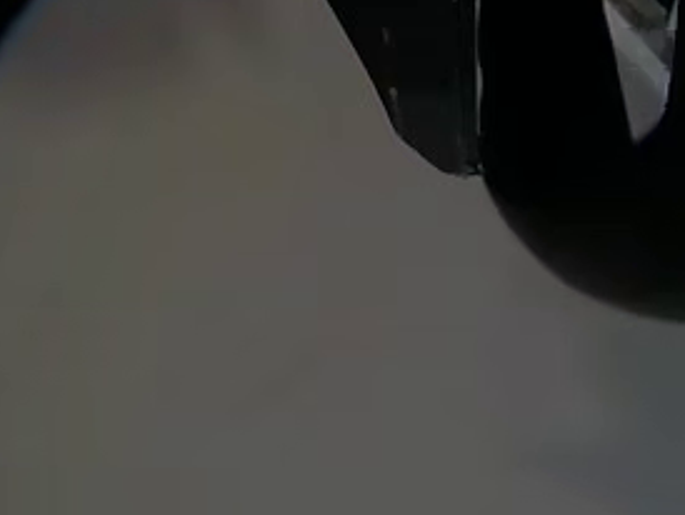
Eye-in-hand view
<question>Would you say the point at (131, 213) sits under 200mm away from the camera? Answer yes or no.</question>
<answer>no</answer>
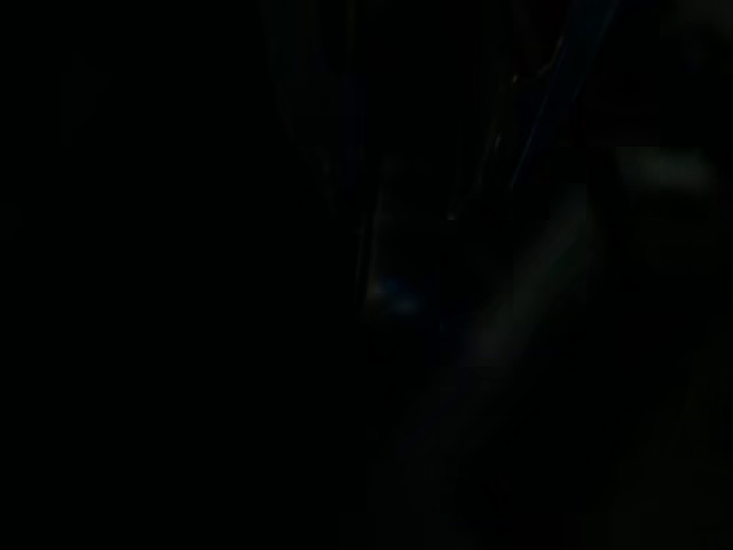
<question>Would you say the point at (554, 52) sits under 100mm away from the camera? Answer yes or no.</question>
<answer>yes</answer>
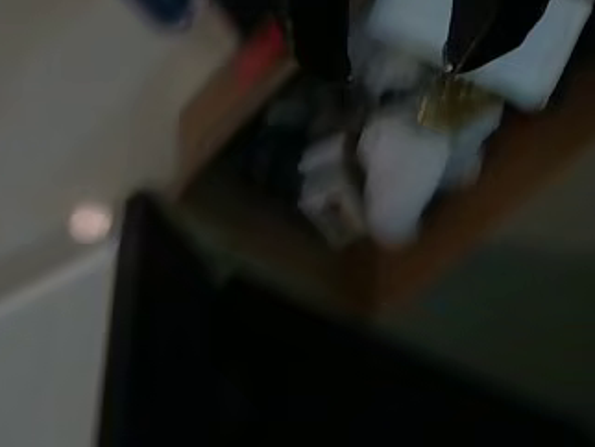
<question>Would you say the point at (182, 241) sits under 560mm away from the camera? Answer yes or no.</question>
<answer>no</answer>
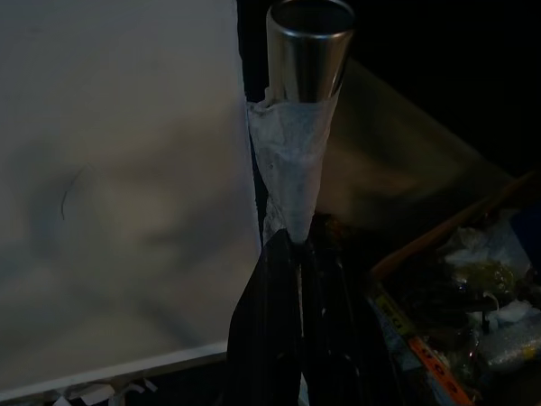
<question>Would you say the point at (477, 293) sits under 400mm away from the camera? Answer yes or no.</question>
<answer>no</answer>
